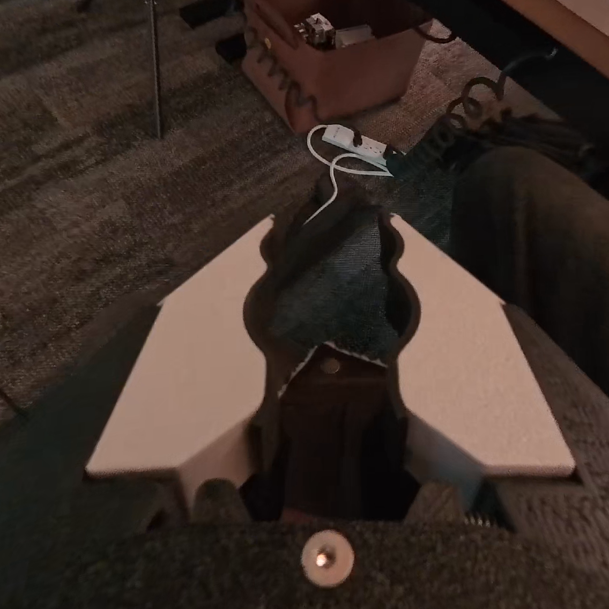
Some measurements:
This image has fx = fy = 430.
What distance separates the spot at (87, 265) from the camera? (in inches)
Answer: 39 inches.
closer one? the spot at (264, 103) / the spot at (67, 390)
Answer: The spot at (67, 390).
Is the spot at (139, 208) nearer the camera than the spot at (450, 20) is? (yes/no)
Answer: No.
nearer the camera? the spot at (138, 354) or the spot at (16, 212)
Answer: The spot at (138, 354).
